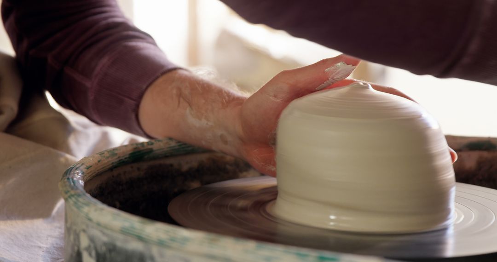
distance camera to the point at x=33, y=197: 95.7 cm
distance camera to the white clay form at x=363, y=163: 74.6 cm
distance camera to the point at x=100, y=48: 110.4 cm
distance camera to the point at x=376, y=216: 75.3 cm
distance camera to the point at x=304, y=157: 77.4 cm
